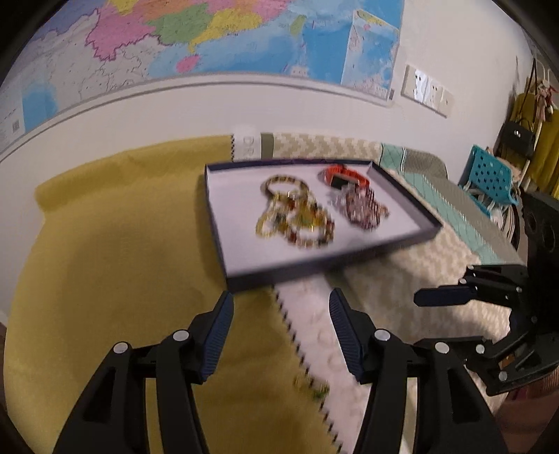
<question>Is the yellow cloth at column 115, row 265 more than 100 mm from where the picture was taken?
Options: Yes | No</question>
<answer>Yes</answer>
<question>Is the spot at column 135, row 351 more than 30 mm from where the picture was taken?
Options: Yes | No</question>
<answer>Yes</answer>
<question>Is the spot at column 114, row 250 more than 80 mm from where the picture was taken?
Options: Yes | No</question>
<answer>Yes</answer>
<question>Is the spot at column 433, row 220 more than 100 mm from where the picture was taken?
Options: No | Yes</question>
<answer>Yes</answer>
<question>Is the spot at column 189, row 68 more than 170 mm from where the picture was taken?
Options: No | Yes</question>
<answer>Yes</answer>
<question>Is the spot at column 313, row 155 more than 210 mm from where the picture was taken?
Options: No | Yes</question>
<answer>Yes</answer>
